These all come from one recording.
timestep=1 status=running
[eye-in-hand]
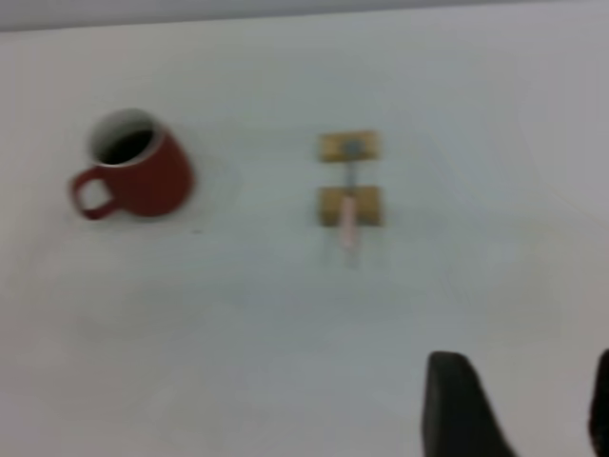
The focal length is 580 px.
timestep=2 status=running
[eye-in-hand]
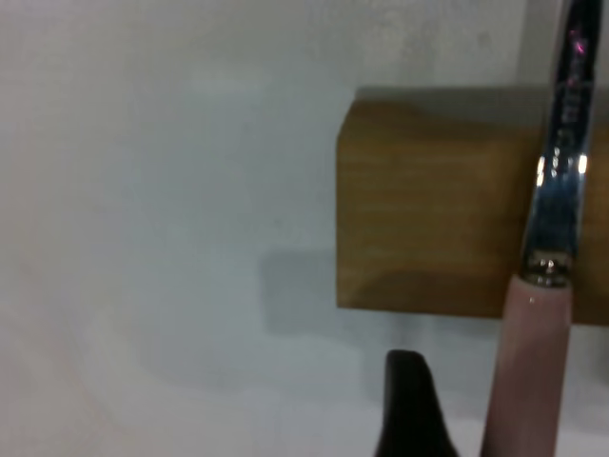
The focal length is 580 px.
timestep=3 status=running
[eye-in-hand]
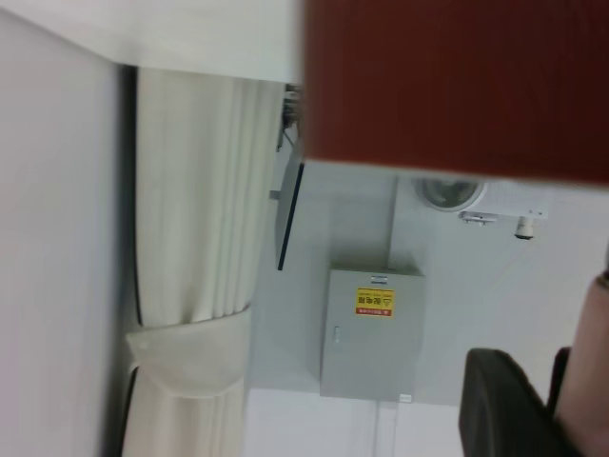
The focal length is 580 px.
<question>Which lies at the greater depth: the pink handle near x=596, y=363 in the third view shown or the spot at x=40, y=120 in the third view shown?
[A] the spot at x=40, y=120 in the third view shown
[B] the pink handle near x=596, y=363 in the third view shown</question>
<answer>[A]</answer>
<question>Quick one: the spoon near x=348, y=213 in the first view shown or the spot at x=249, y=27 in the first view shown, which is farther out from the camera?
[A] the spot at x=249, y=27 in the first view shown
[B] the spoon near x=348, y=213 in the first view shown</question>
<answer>[A]</answer>
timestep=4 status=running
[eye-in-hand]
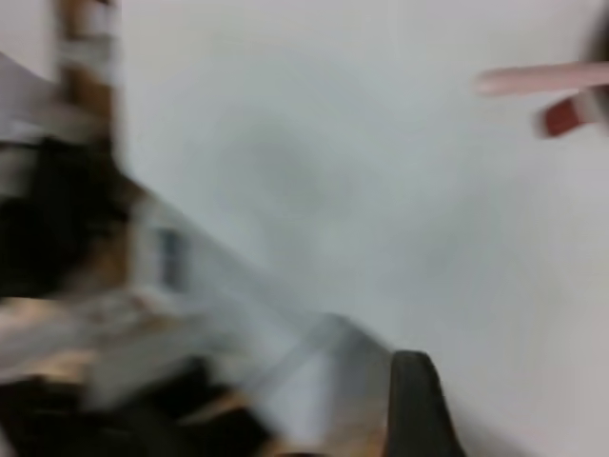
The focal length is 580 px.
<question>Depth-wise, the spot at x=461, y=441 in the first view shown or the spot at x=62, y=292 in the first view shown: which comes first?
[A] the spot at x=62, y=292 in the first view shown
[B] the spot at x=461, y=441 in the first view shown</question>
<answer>[B]</answer>
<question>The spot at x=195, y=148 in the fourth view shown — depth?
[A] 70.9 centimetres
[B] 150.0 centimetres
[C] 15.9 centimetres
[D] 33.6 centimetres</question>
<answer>[A]</answer>
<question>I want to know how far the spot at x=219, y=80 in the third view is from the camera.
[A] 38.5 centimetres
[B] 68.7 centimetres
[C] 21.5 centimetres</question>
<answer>[B]</answer>
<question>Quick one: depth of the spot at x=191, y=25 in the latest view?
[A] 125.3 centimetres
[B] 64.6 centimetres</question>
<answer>[B]</answer>
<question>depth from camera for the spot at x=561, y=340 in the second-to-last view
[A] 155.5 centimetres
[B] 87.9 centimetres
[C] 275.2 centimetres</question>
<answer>[C]</answer>
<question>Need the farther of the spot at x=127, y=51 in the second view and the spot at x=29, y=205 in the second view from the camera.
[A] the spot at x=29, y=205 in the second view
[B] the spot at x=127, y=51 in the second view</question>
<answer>[A]</answer>
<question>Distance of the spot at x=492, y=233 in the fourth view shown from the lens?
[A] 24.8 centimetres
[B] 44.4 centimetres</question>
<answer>[B]</answer>
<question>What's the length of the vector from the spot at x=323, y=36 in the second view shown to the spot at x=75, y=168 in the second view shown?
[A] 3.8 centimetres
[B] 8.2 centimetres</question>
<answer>[B]</answer>
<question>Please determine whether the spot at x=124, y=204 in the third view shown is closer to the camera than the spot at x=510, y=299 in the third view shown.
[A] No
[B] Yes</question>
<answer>[B]</answer>
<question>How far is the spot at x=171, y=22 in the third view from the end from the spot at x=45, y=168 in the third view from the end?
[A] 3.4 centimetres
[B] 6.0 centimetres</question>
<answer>[B]</answer>
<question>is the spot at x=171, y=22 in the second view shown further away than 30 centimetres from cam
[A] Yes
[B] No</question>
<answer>[B]</answer>
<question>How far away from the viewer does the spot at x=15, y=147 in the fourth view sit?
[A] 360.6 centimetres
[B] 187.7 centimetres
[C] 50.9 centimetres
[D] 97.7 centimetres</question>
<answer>[B]</answer>
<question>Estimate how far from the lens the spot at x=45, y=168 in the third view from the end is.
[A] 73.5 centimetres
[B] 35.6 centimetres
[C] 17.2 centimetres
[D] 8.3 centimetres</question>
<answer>[C]</answer>
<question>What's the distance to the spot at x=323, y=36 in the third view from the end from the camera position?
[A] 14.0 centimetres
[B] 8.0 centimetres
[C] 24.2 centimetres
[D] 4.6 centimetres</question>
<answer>[A]</answer>
